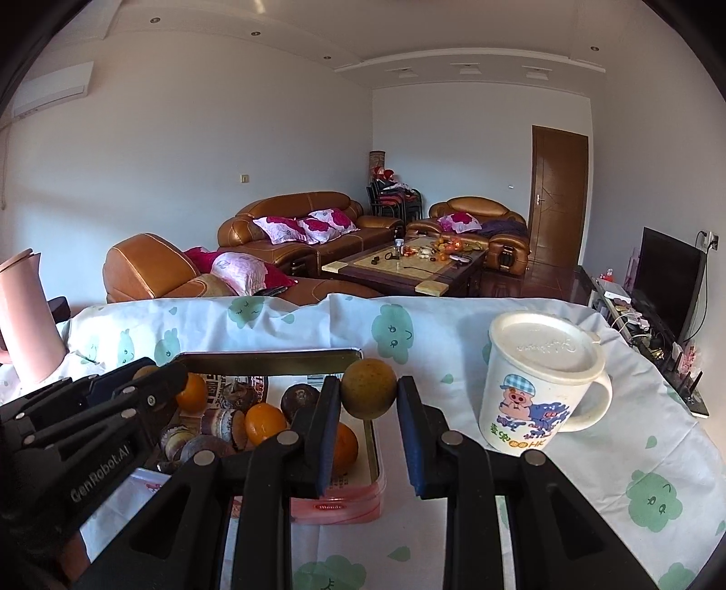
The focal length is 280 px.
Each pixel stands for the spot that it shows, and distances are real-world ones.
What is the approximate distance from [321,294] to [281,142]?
2.37 metres

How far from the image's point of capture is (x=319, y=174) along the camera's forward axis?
333.5cm

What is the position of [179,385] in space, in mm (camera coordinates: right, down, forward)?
(-107, 42, 130)

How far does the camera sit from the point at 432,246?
80.52 inches

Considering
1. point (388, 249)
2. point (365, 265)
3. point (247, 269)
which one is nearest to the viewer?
point (247, 269)

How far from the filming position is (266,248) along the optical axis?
6.913 feet

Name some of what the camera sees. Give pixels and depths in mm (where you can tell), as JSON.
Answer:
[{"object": "low coffee table", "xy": [404, 268], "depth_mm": 1671}, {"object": "pink-walled tin", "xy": [363, 495], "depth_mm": 131}, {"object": "dark television", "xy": [667, 277]}, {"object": "pink jug", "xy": [27, 327]}, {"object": "white lidded mug", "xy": [540, 386], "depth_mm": 148}, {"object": "brown door", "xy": [561, 195], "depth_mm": 3047}]

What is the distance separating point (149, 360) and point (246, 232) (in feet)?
8.08

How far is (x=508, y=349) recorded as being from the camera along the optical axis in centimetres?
17.0

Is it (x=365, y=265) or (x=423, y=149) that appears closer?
(x=365, y=265)

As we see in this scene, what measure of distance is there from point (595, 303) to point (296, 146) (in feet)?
11.50

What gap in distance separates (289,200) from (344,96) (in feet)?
6.88

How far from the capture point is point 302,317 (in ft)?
0.98

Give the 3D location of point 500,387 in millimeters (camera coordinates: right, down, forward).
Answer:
(96, 54, 179)

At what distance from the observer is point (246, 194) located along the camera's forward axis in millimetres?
2539

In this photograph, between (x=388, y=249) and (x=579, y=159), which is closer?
(x=388, y=249)

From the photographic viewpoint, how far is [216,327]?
0.962 feet

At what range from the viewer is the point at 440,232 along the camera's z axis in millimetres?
3222
